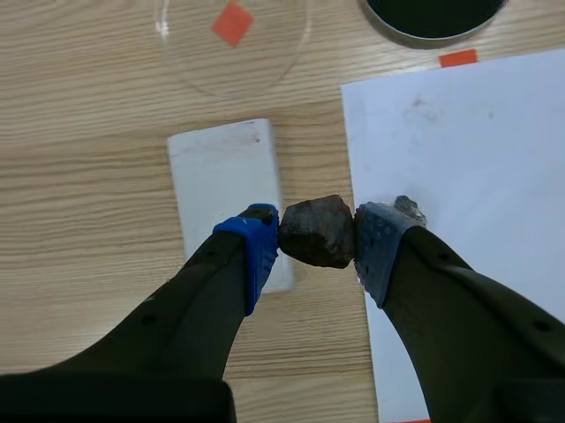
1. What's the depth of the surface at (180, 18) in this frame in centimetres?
20.5
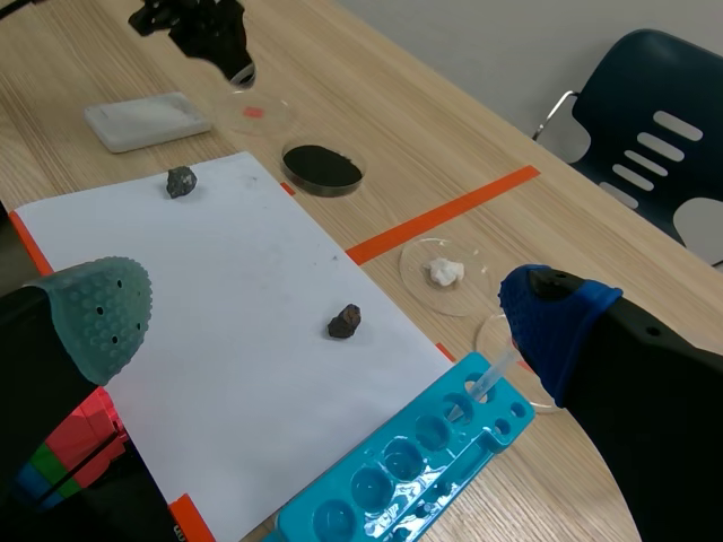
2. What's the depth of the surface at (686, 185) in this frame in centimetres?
106.1
